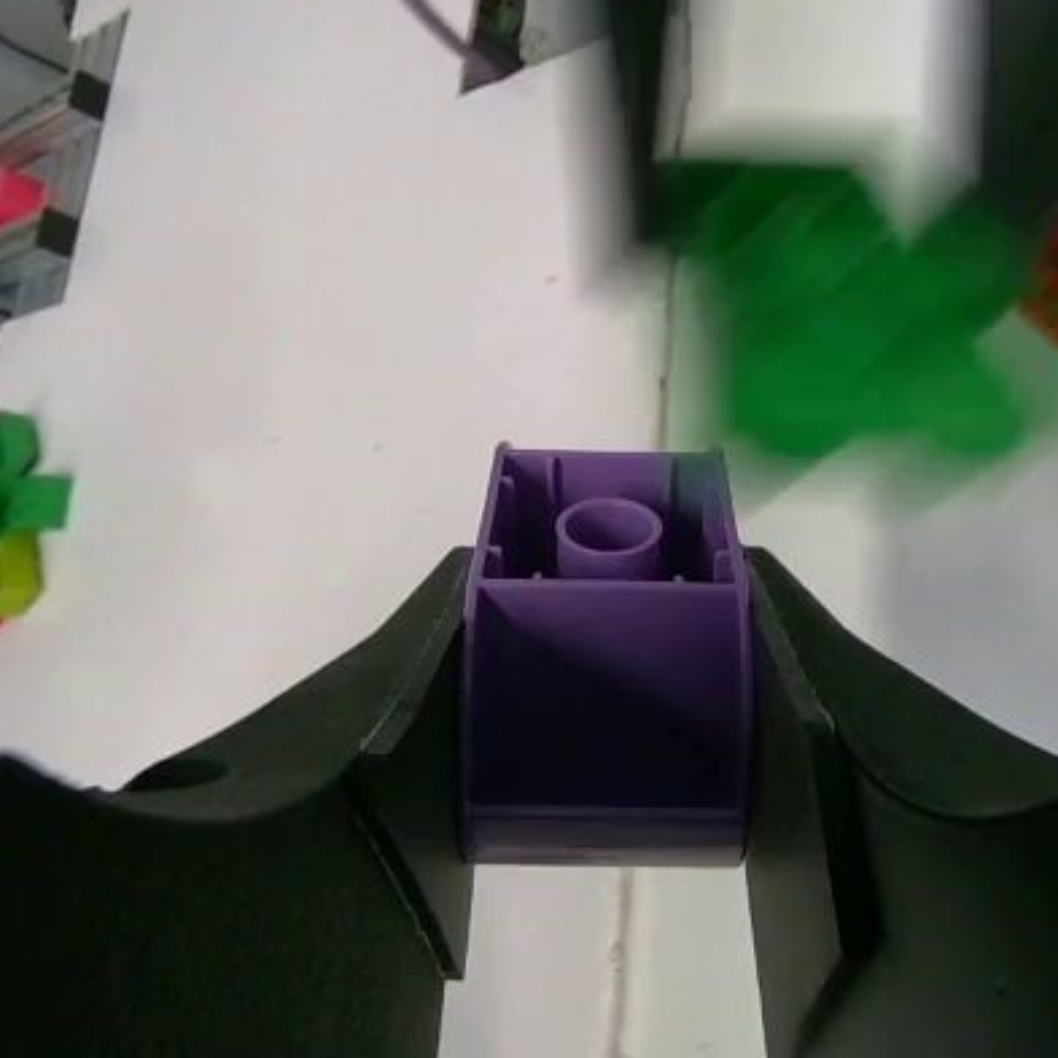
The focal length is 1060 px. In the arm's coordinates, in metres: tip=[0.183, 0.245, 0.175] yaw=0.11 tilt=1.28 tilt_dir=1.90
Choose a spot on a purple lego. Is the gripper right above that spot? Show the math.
Purple lego: at (607, 685)
Where the gripper would land: (605, 581)
Error right in the image ≈ 0.017 m
Error up in the image ≈ -0.017 m
Image right, in the arm's axes = (cos(yaw), sin(yaw)) = (cos(0.11), sin(0.11)) = (0.994, 0.110)
Image up, in the arm's axes = (-sin(yaw), cos(yaw)) = (-0.110, 0.994)
Move = error right × image right + error up × image up = 0.017 × (0.994, 0.110) + (-0.017) × (-0.110, 0.994) = (0.019, -0.015) m
New position = tip + move = (0.183, 0.245) + (0.019, -0.015) = (0.202, 0.230) m
Length of the move = √(0.019² + (-0.015)²) = 0.024 m
Lined up (within 0.02 m)? 0.024 ≥ 0.02, so no
